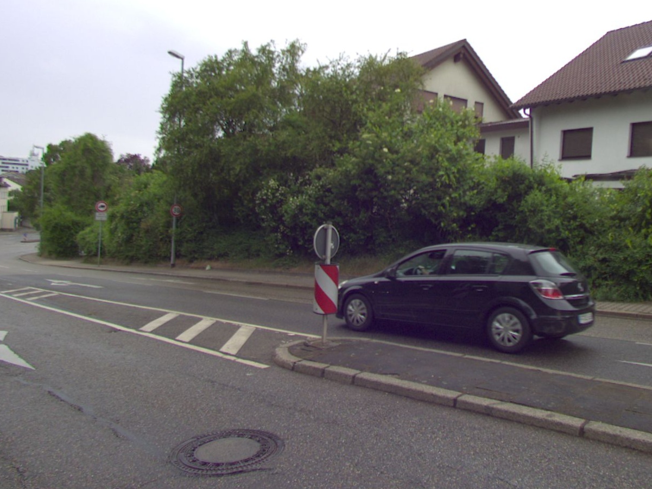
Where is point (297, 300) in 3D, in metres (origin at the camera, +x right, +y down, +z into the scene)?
(-0.71, 1.36, 13.75)

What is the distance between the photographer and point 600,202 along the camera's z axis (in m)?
14.6

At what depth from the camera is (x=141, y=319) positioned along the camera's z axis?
32.7 feet

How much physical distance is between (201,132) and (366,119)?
7986mm

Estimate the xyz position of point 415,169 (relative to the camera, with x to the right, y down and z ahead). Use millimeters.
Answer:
(2687, -2212, 16102)

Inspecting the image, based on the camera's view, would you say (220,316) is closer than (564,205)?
Yes

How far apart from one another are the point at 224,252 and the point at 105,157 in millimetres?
29989

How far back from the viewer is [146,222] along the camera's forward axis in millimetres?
29497

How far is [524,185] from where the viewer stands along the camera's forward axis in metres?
15.1

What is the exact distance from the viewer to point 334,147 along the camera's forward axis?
20586 mm

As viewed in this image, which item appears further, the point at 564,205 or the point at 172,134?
the point at 172,134

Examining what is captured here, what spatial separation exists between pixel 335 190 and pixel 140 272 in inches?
494

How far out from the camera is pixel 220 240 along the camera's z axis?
25746 mm

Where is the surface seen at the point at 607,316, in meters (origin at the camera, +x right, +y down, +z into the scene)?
(3.25, 0.81, 6.06)

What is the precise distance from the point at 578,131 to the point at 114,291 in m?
19.8

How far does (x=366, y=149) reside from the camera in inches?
649

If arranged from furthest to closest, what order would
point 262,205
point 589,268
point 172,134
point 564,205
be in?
1. point 172,134
2. point 262,205
3. point 564,205
4. point 589,268

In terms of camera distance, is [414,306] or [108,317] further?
[108,317]

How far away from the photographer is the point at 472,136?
1796cm

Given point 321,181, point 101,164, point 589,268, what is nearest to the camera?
point 589,268

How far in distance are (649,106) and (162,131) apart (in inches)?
805

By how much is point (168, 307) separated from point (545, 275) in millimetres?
8157

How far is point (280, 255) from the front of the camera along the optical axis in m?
22.3
